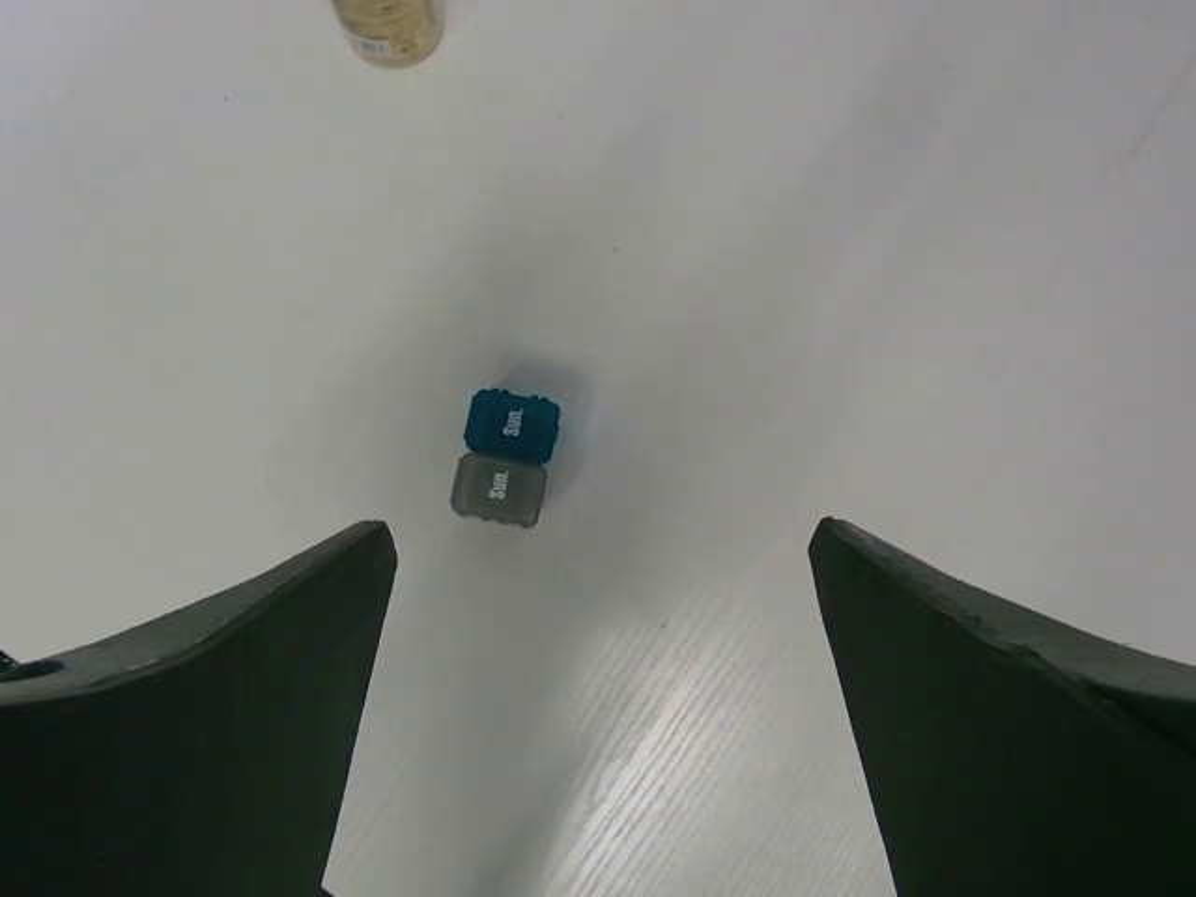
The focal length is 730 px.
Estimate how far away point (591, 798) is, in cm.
32.4
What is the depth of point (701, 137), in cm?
37.1
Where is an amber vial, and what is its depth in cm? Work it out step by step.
Position in the image: (393, 32)
Edge pixels: (346, 33), (440, 33)
Size in pixels = 440 − 346 = 94 px
Real size ≈ 4.5 cm
Depth = focal length × real size ÷ size in pixels = 730 × 4.5 ÷ 94 = 34.9 cm
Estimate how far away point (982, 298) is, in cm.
36.2
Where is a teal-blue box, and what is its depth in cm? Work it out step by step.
Position in the image: (516, 428)
Edge pixels: (467, 417), (557, 434)
Size in pixels = √((557 − 467)² + (434 − 417)²) = 92 px
Real size ≈ 4.0 cm
Depth = focal length × real size ÷ size in pixels = 730 × 4.0 ÷ 92 = 31.7 cm
